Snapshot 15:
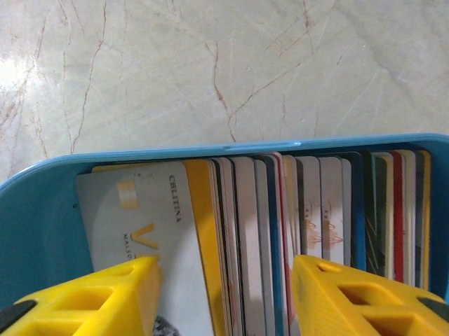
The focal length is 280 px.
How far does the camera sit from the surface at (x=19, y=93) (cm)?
11.9 cm
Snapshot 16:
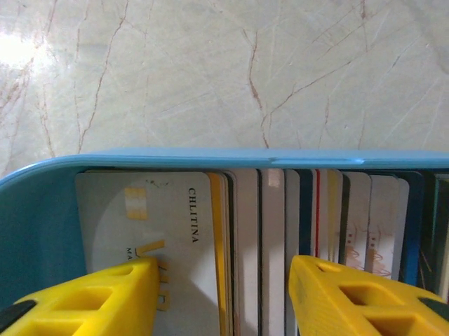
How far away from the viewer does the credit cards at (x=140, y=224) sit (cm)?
8.9 cm
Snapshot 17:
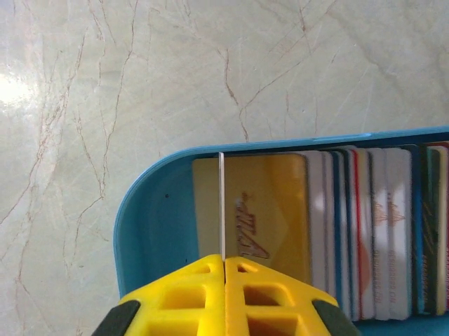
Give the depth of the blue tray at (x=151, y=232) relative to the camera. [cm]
13.9 cm
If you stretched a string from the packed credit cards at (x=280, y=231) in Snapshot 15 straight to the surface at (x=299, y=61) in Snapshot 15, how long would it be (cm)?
8.1 cm
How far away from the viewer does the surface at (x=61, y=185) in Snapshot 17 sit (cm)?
14.5 cm
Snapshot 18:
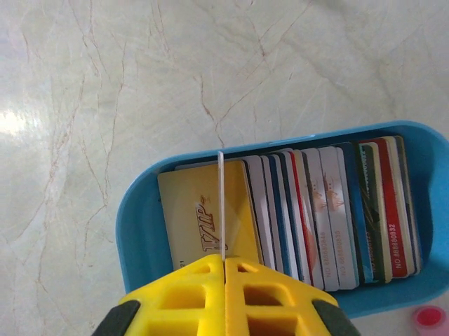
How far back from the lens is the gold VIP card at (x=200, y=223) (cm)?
16.2 cm
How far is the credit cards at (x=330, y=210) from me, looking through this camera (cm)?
16.0 cm
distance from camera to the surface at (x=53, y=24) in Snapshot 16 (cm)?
10.1 cm
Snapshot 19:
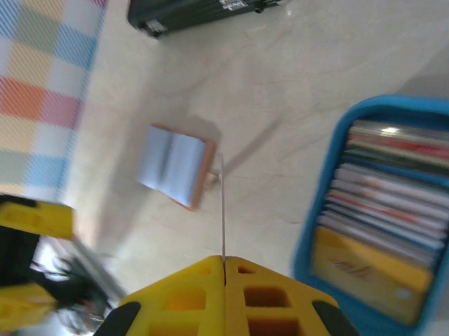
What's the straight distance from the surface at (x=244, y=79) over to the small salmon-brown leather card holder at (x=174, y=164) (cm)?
16.3 cm
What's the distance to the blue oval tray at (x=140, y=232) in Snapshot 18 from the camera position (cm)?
15.8 cm
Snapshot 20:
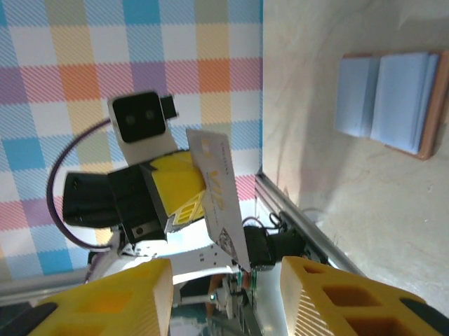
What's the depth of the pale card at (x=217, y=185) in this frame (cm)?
16.8 cm
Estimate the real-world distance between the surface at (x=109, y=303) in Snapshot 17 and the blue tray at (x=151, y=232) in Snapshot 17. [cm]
5.3 cm
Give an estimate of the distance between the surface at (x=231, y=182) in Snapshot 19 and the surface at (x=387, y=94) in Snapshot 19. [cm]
19.7 cm
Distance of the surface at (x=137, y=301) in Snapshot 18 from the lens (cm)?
6.4 cm
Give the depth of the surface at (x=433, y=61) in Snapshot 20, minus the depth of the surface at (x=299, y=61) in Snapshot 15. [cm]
12.4 cm
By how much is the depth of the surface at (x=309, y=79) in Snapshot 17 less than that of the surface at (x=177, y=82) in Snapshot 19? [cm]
30.8 cm
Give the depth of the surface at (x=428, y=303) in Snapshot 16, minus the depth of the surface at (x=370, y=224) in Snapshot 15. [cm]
-5.1 cm
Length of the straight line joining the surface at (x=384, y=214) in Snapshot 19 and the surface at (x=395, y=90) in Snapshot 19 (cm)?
11.4 cm
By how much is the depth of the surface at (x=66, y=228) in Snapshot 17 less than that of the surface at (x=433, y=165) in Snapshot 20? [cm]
12.6 cm
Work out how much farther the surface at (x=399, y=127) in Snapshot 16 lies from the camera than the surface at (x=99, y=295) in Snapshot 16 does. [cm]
4.7 cm
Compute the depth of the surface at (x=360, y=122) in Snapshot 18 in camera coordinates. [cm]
19.1 cm
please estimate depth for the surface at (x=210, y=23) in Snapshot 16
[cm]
10.5 cm
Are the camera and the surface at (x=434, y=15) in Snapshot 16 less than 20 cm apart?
yes
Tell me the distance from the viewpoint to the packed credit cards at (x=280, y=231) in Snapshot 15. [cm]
10.8 cm
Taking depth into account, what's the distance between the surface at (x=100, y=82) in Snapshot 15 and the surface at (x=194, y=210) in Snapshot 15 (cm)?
7.2 cm
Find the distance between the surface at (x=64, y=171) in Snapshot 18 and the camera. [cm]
17.3 cm
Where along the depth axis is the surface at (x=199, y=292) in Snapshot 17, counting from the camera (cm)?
7.1 cm
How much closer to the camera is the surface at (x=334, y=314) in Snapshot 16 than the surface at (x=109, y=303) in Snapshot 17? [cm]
9.1 cm
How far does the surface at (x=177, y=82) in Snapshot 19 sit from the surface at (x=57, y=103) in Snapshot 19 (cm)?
46.7 cm
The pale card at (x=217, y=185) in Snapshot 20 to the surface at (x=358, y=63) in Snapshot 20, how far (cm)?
28.6 cm
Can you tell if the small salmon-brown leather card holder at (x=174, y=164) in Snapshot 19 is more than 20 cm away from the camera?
yes
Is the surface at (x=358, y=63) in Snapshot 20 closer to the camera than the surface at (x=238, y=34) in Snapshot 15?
no
